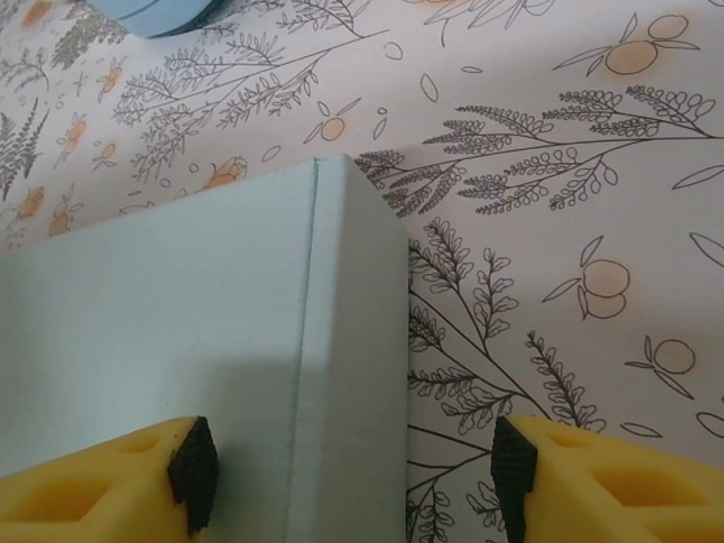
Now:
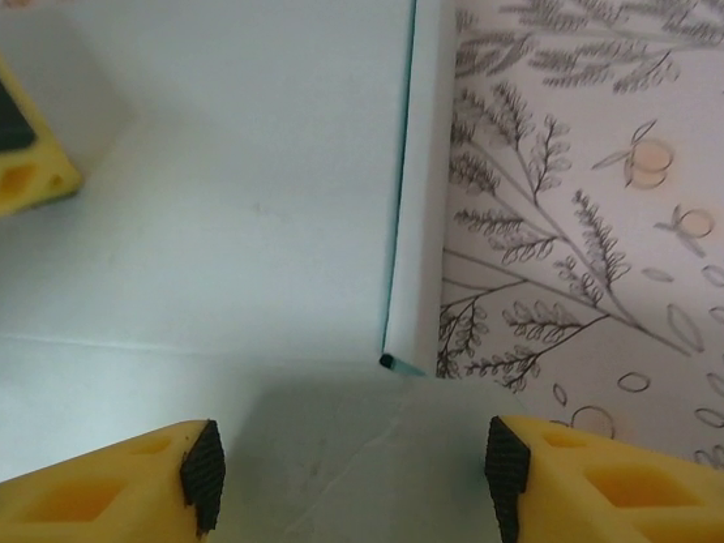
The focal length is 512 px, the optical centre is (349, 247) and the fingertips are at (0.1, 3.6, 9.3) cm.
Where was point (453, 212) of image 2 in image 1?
[401, 375]
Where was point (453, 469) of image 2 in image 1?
out of view
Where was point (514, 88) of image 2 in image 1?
[447, 224]
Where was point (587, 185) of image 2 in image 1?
[539, 323]
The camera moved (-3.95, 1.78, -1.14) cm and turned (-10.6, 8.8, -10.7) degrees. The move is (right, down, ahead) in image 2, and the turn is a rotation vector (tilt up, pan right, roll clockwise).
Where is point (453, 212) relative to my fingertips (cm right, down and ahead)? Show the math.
Match in image 1: (401, 375)
Lens distortion: small
With the camera's turn undone = (401, 375) rotated by (10.6, -8.8, 10.7) degrees = (307, 278)
Disparity in x = 307 - 453 = -146 px
Pixels from centre = 307 - 349 = -42 px
Depth = (focal length · move right - pixels from centre · move ahead) / disparity = (512 · (-3.95) - (-42) · (-1.14)) / (-146) = (-2022.4 - 47.88) / (-146) = -2070.28 / (-146) = 14.2 cm
Right of the camera = (x - centre x) · depth / focal length = (453 - 349) · 14.2 / 512 = 2.9 cm
Down from the camera = (y - centre y) · depth / focal length = (212 - 247) · 14.2 / 512 = -1.0 cm
Offset = (right, down, depth) - fingertips = (2.9, -1.0, 14.2) - (0.1, 3.6, 9.3) = (2.8, -4.6, 4.9) cm
Between the fingers? no
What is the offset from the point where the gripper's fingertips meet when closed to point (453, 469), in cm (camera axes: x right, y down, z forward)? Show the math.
Match in image 1: out of view, so can't triangulate
Depth by eye ≈ 9.6 cm
Right of the camera = (x - centre x) · depth / focal length = (453 - 349) · 9.6 / 512 = 1.9 cm
Down from the camera = (y - centre y) · depth / focal length = (469 - 247) · 9.6 / 512 = 4.2 cm
Offset = (right, down, depth) - fingertips = (1.9, 4.2, 9.6) - (0.1, 3.6, 9.3) = (1.8, 0.6, 0.3) cm
Between the fingers? yes
